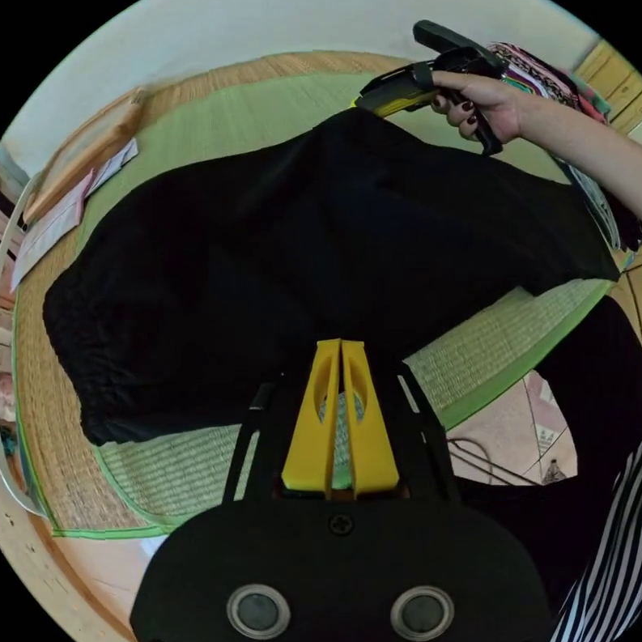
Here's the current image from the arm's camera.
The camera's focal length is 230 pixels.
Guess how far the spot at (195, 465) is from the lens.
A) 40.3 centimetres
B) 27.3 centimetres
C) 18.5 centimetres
C)
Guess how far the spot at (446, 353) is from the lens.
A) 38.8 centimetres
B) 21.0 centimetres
B)
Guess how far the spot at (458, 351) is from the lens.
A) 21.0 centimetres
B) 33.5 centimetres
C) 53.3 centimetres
A)
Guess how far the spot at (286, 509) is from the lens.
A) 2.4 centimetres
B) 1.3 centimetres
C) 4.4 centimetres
C)
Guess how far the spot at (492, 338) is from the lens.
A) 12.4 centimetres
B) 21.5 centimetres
B)
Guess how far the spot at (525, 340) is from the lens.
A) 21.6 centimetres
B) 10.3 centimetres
A)
